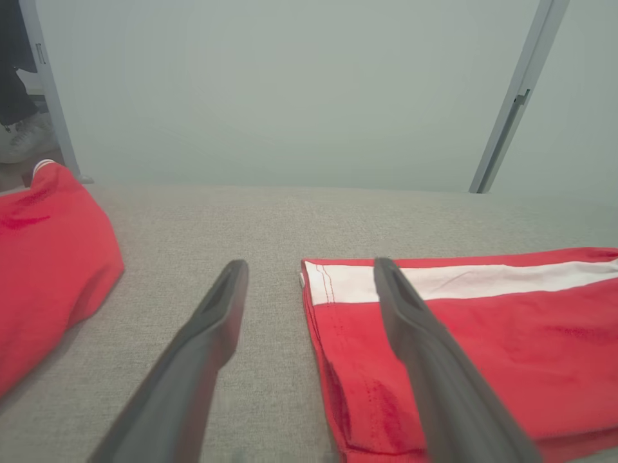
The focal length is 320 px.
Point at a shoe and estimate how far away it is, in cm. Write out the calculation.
Position in the image: (34, 140)
Endpoints: (17, 122), (31, 157)
Size in the image = sqrt((31 - 17)^2 + (157 - 122)^2) = 38 px
Real size: about 15.4 cm
Depth = focal length * real size / size in the image = 320 * 15.4 / 38 = 129.7 cm
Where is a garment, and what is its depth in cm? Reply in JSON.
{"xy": [589, 338], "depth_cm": 22.2}
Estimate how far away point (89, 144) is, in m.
0.67
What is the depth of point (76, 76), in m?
0.60
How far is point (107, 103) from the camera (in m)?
0.63
